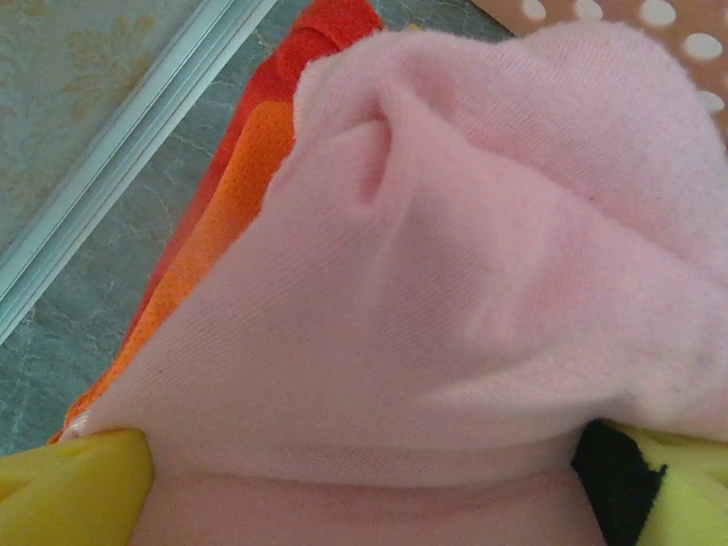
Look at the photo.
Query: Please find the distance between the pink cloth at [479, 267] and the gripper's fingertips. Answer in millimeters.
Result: 52
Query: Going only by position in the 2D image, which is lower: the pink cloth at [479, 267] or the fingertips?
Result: the fingertips
